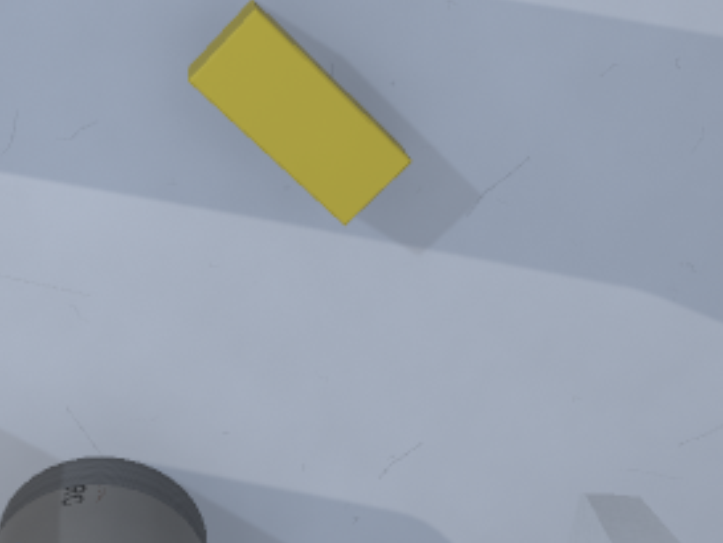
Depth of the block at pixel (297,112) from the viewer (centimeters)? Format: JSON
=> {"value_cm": 25.0}
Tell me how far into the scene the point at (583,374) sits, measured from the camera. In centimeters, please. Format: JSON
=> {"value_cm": 31.6}
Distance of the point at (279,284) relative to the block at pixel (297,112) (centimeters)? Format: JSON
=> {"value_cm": 5.8}
